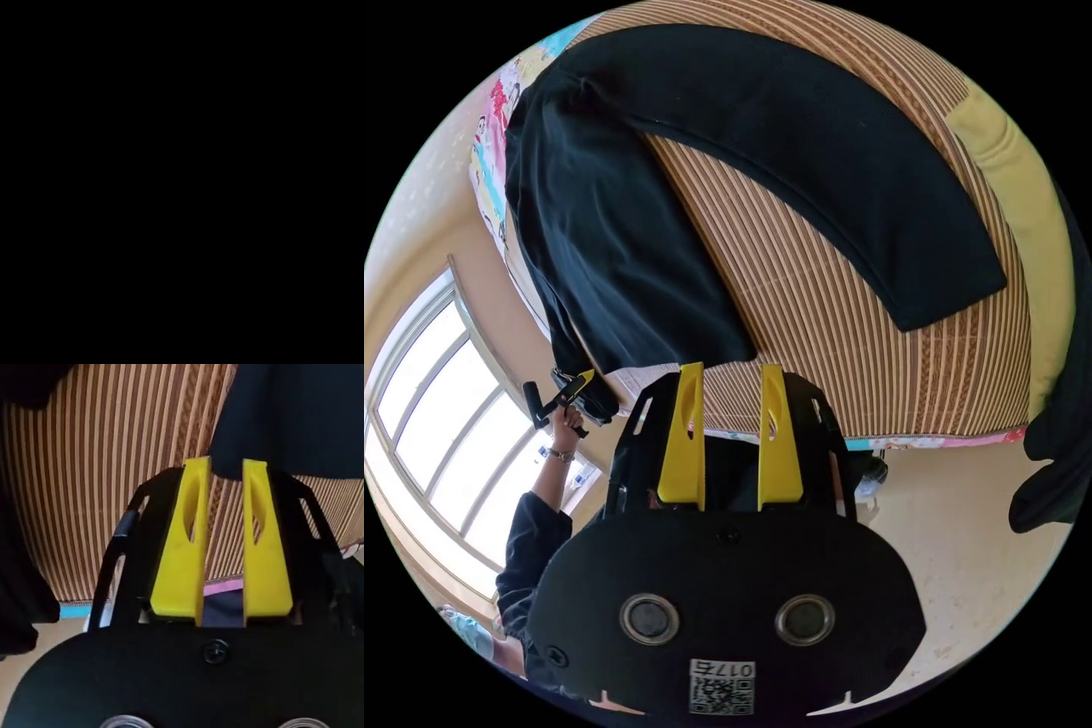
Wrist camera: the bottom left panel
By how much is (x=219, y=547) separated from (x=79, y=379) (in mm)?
257

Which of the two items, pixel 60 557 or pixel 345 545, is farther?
pixel 345 545

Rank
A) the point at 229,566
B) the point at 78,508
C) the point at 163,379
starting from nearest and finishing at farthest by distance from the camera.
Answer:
the point at 163,379
the point at 78,508
the point at 229,566

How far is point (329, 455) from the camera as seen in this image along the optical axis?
26.2 centimetres

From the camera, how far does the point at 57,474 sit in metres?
0.196

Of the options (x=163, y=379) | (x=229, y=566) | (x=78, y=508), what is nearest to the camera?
(x=163, y=379)

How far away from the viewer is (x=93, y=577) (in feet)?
0.983

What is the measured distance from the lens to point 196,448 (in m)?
0.217

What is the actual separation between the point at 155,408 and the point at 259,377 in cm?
10.1

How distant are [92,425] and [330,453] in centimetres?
29.0

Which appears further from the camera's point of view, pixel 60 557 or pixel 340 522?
pixel 340 522

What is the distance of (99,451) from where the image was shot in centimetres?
19.4

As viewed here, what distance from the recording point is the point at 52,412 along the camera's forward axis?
159 millimetres

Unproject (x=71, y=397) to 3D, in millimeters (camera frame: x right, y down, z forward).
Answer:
(-93, -107, 155)

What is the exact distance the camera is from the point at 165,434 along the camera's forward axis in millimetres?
199

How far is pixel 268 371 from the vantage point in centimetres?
16.7

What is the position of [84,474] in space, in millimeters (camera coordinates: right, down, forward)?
(-90, -59, 204)

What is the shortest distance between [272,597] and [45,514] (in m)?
0.224

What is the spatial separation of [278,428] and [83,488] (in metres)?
0.208

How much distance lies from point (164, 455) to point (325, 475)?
231 mm

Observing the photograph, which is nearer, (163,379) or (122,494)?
(163,379)

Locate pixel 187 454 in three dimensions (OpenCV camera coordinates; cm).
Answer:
(0.4, -8.6, 21.8)

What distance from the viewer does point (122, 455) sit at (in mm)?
203
